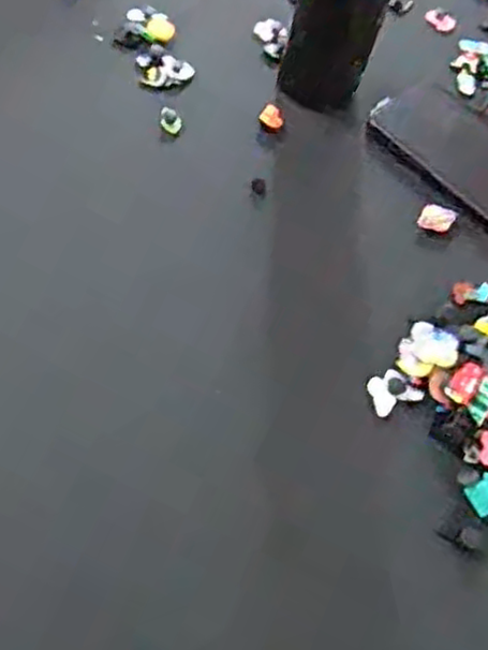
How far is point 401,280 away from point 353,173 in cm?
9.4

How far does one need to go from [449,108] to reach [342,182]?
4.89 inches

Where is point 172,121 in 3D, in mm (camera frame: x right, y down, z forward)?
(-56, -153, 544)

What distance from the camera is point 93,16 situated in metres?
0.601

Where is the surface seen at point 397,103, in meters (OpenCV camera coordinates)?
(0.116, -0.172, 0.582)

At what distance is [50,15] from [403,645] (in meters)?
0.533

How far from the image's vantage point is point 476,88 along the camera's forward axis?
0.623 m

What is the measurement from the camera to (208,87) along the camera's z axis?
574 millimetres

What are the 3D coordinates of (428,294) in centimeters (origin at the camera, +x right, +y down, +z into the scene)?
(11.9, -2.0, 49.8)

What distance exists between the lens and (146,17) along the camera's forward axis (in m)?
0.601

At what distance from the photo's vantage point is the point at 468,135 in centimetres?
57.7

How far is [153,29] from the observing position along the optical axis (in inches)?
23.48

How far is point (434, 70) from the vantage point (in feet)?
2.039

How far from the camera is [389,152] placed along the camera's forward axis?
0.556 metres

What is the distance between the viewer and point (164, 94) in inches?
22.13

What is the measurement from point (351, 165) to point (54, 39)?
0.860ft

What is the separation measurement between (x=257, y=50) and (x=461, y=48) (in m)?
0.178
